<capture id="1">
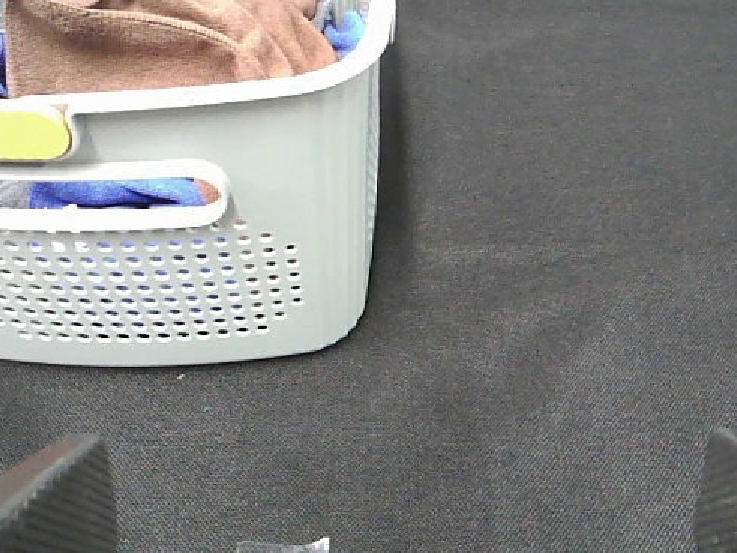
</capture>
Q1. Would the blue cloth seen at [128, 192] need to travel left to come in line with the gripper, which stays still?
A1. Nope.

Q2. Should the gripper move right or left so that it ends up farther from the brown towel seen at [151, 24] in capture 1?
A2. right

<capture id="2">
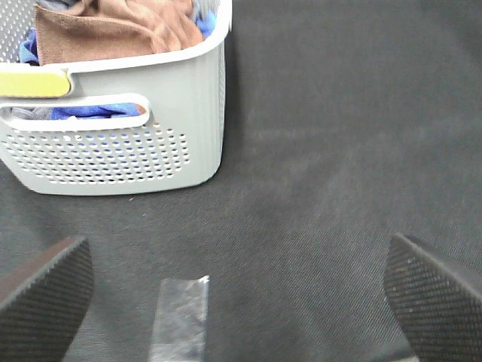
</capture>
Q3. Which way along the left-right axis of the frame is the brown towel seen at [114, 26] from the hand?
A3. left

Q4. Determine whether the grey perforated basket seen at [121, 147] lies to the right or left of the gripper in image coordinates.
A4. left

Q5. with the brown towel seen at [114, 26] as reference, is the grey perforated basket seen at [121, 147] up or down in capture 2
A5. down

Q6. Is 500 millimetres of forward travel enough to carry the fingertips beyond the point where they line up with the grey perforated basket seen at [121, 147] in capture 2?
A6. Yep.

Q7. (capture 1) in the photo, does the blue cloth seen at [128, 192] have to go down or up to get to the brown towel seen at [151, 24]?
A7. up

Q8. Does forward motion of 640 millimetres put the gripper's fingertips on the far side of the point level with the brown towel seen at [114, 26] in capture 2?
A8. Yep.

